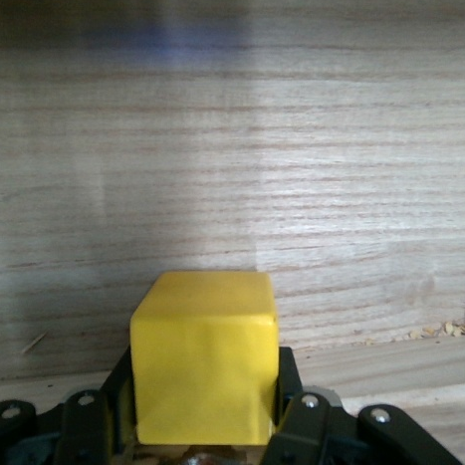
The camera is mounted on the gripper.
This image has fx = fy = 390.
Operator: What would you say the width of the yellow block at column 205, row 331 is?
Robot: around 4.8cm
